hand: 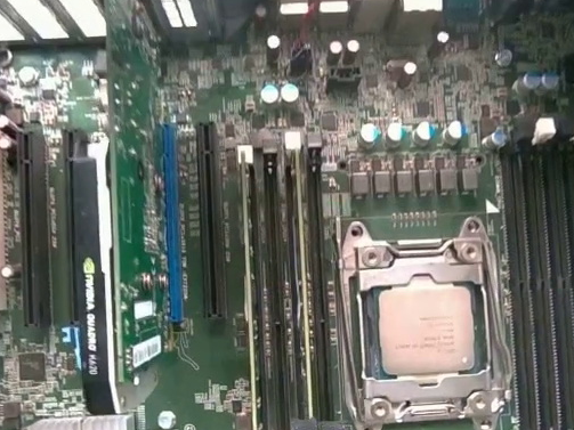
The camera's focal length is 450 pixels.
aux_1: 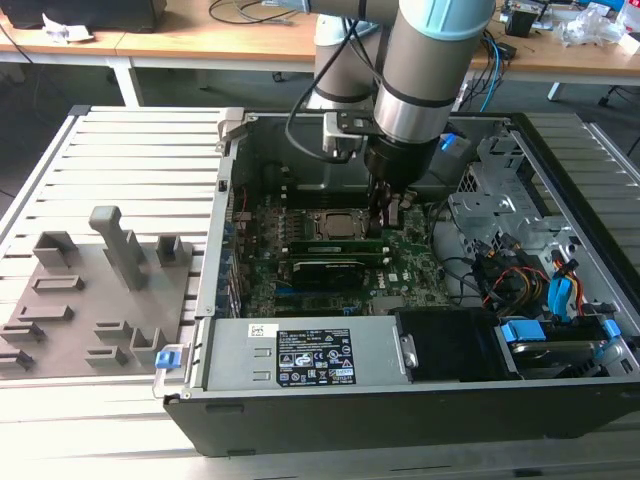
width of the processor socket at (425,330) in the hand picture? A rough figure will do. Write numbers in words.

Forty-three millimetres.

